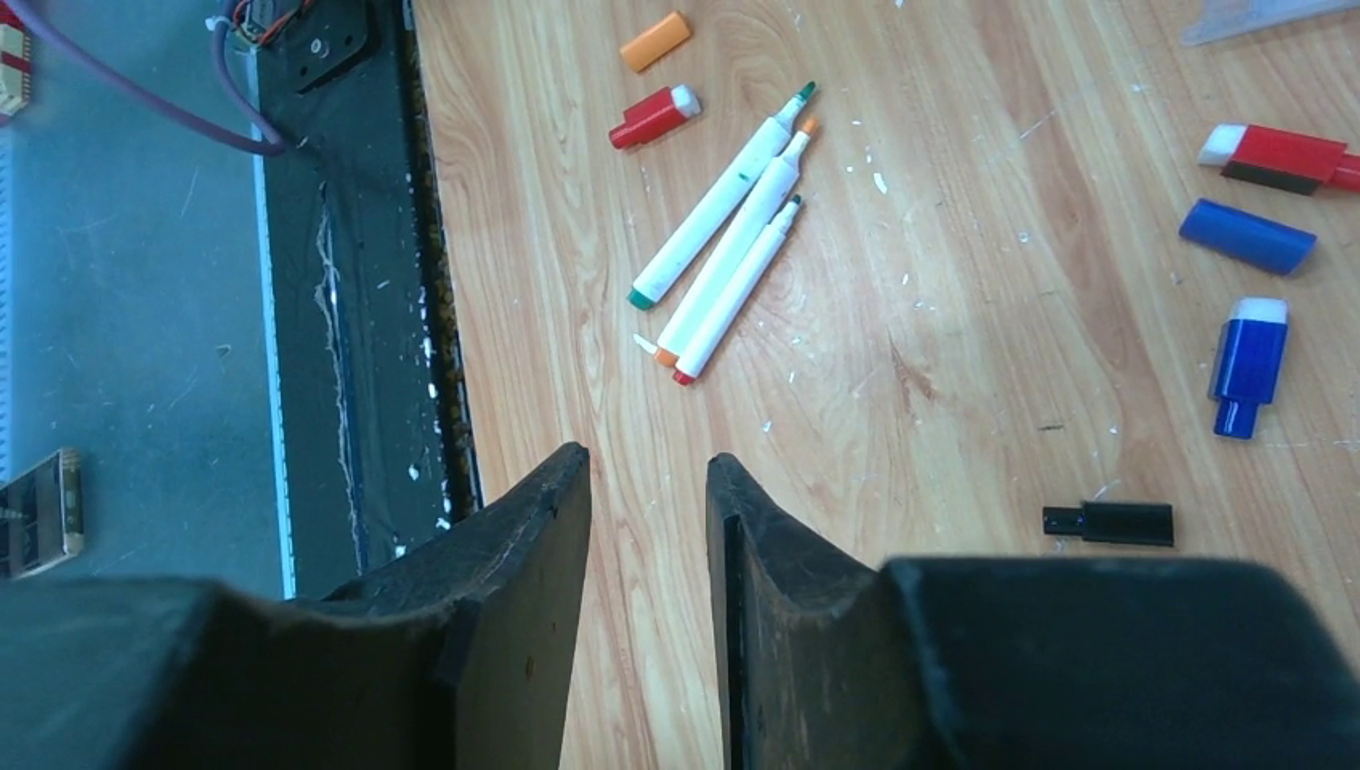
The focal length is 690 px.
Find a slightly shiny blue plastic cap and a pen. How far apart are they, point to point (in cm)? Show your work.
Slightly shiny blue plastic cap: at (1238, 233), depth ≈ 19.7 cm
Pen: at (682, 247), depth ≈ 28.2 cm
Difference across the image ≈ 16.0 cm
Depth difference = 28.2 − 19.7 = 8.5 cm
Total distance = √(difference across the image² + depth difference²) = √(16.0² + 8.5²) = 18.1 cm
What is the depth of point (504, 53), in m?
0.349
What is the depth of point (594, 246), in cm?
31.2
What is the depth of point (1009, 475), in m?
0.226
